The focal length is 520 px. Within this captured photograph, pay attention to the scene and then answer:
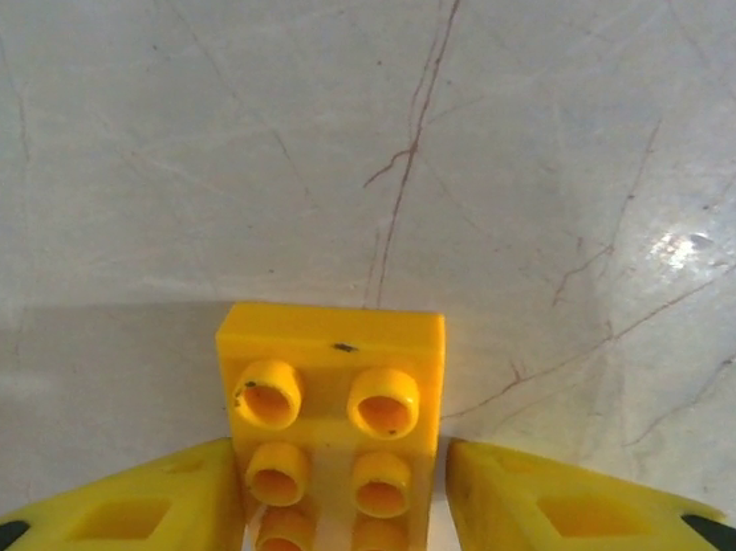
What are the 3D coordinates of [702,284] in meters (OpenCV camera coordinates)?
(0.044, 0.001, 0.071)

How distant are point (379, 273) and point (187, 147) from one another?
32 mm

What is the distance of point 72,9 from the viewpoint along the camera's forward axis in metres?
0.062

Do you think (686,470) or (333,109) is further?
(686,470)

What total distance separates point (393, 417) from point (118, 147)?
53mm

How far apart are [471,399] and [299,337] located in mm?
31

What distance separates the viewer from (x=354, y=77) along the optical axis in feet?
0.205

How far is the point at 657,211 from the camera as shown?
0.066 m

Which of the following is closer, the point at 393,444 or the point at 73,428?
the point at 393,444

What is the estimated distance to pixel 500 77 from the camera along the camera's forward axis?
61mm

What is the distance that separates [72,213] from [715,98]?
8.6 centimetres

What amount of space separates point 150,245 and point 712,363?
0.084 meters

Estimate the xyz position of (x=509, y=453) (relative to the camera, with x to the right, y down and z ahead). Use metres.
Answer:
(0.022, 0.028, 0.083)

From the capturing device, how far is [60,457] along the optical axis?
0.336 ft

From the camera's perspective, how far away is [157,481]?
0.072 m

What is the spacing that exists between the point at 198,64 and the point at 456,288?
45 millimetres

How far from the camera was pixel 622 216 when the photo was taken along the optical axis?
0.067m

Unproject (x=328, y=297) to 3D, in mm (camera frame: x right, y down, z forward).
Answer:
(-6, 3, 77)

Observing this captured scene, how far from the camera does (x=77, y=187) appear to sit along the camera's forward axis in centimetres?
7.3

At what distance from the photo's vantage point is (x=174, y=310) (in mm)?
82
